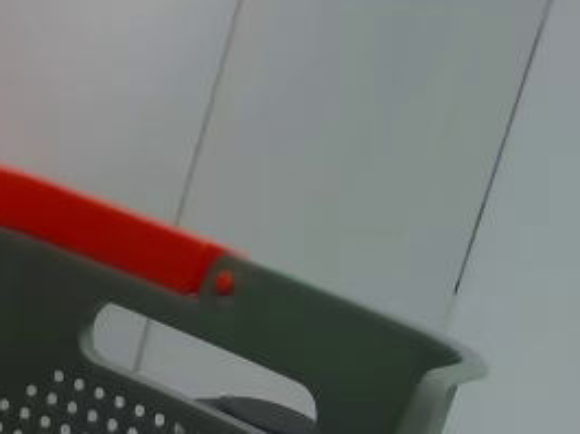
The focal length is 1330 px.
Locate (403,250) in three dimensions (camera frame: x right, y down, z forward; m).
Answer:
(0.086, 0.026, 0.999)

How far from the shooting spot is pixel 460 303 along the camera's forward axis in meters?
1.040

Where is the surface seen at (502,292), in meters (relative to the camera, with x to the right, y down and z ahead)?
(0.164, 0.058, 1.024)

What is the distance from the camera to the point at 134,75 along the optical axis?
0.667 m

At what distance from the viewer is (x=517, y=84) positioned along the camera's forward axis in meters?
1.052

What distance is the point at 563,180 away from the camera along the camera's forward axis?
3.295 ft

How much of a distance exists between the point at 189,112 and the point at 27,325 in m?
0.200

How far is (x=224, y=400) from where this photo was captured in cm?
57.7

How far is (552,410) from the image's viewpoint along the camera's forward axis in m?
1.000

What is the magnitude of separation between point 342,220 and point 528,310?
195 mm

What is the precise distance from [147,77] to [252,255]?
17.8cm

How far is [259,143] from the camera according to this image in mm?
787

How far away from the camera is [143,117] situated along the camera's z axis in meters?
0.685

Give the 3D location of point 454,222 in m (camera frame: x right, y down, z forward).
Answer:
(0.130, 0.004, 1.055)

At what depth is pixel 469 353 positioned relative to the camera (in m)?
0.457

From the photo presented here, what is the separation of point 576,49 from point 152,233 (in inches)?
21.83
